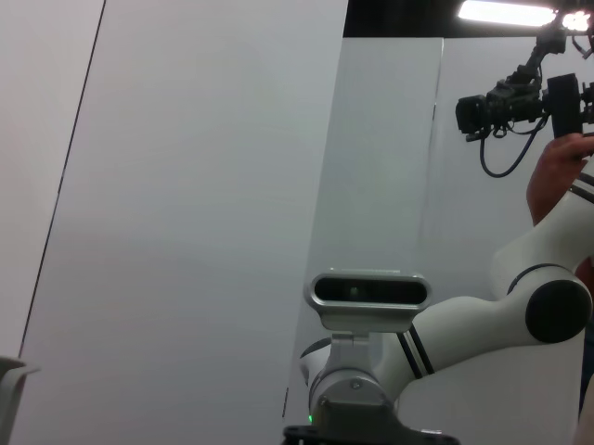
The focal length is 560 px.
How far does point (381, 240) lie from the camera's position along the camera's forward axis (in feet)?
3.10

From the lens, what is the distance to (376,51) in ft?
3.31

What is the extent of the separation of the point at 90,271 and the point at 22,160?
191mm

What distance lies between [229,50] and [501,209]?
51.5cm

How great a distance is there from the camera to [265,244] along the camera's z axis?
886 mm

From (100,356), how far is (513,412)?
63.9 cm

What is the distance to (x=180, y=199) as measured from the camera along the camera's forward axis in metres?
0.89

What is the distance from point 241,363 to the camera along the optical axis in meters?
0.86

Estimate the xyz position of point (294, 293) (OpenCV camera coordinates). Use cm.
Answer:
(0.6, 10.6, 87.6)

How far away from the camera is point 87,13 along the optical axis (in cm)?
89.1

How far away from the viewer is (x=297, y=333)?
2.868ft

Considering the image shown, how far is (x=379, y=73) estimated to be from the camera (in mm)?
980

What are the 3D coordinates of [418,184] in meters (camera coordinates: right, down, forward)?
(0.215, -0.070, 0.958)

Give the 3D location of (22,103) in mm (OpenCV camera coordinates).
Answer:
(-359, -164, 766)

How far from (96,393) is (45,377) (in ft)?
0.26

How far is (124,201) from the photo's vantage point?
888 millimetres

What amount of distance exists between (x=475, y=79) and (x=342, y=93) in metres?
0.23

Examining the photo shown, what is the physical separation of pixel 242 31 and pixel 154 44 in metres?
0.14
